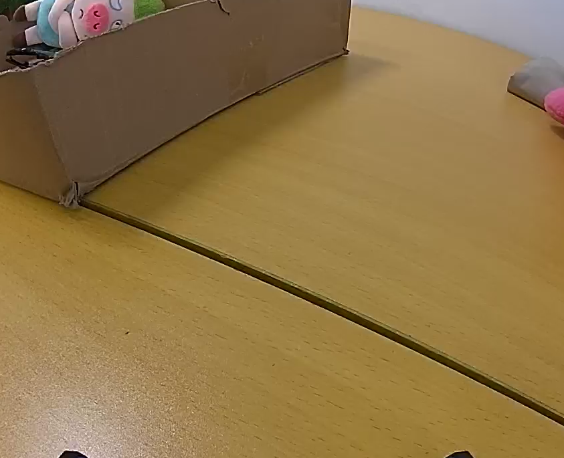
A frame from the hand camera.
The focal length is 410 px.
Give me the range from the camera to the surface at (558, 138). Around 12.1 inches.
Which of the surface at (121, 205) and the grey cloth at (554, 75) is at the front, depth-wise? The surface at (121, 205).
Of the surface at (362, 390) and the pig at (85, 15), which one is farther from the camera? I think the pig at (85, 15).
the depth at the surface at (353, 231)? It's roughly 7.2 inches from the lens.
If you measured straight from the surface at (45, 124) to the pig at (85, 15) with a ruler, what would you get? roughly 11.9 inches
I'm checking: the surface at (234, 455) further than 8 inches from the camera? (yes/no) no
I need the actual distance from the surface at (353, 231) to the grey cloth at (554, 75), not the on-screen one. I'd say 15.3 inches.
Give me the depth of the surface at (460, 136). It's 10.8 inches away.
